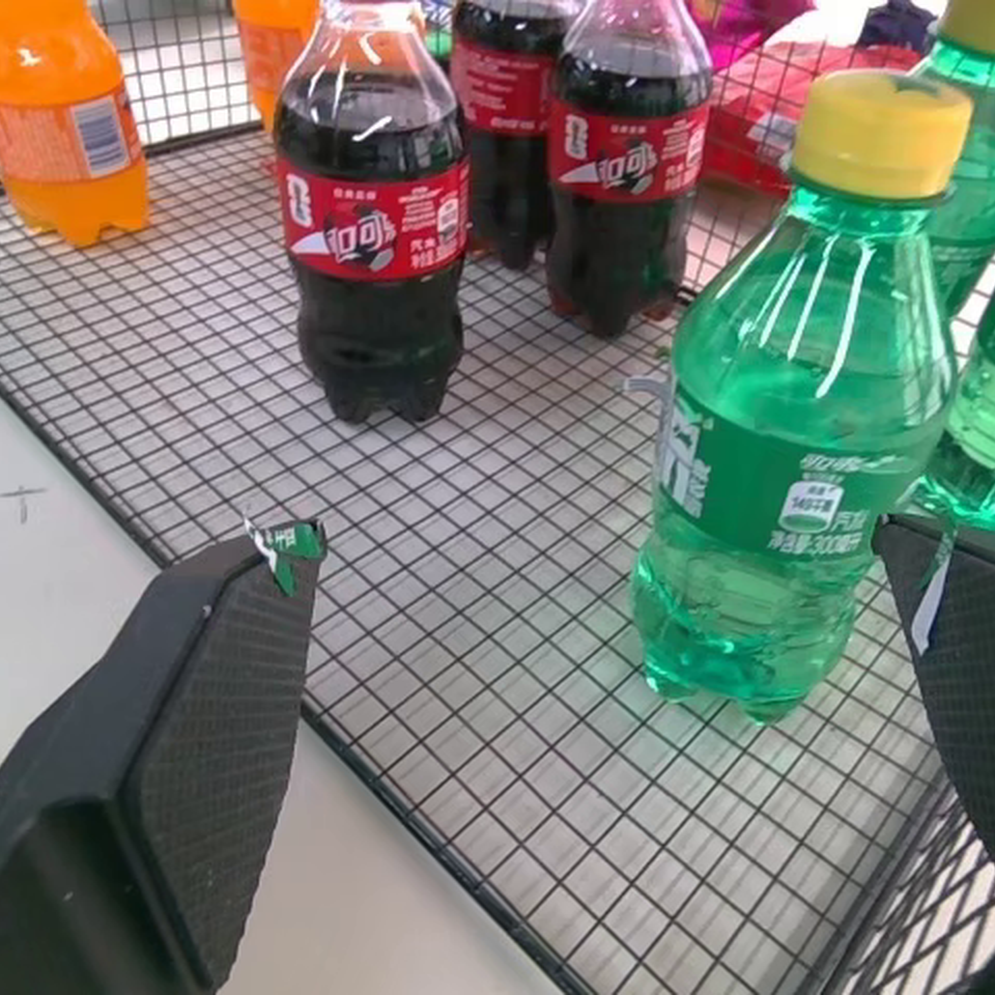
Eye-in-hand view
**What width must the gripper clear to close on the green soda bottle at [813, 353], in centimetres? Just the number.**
5.8

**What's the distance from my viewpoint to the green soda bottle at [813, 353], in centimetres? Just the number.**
15.9

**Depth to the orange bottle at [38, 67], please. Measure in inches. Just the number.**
12.9

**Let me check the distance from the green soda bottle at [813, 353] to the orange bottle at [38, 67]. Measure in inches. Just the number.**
13.3

